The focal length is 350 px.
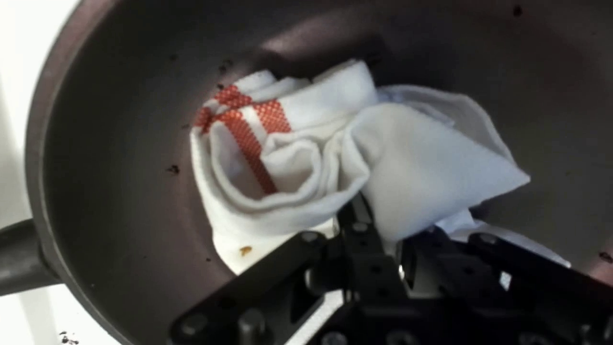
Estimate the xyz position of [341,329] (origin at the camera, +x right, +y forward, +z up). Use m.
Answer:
(0.008, 0.085, -0.038)

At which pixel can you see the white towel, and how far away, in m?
[422,162], 0.134 m

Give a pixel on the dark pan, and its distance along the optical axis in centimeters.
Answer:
[120, 158], 17.9 centimeters

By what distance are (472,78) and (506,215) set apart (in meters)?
0.082

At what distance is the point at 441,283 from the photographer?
0.102 m

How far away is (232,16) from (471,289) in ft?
0.434

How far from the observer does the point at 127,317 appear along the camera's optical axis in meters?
0.213

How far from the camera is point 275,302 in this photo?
9.4 cm

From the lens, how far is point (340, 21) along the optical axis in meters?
0.151

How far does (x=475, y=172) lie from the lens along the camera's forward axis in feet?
0.443

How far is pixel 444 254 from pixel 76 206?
173mm

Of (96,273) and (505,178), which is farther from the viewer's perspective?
(96,273)

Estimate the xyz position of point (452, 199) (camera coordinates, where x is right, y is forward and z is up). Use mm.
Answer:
(55, 133, -10)

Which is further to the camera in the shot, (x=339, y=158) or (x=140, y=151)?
(x=140, y=151)

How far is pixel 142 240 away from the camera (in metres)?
0.207

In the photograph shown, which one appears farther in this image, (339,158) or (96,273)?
(96,273)

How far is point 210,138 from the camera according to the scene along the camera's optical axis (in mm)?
153

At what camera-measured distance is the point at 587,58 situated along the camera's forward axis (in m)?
0.141

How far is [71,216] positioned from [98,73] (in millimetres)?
79
